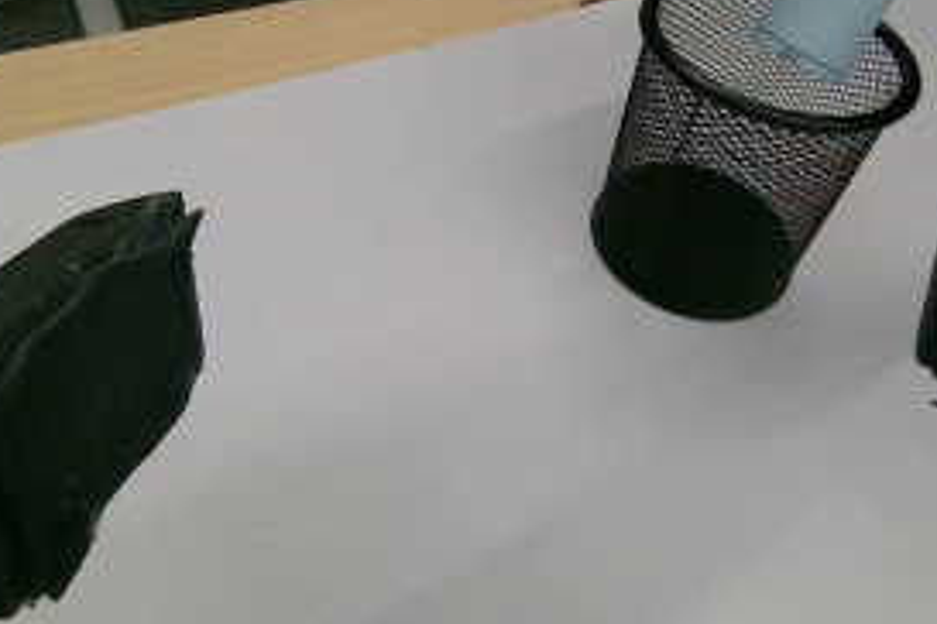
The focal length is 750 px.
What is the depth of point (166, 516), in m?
0.20
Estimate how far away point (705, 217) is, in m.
0.25
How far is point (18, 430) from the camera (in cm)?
6.0
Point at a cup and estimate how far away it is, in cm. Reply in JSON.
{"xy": [746, 135], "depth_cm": 21.9}
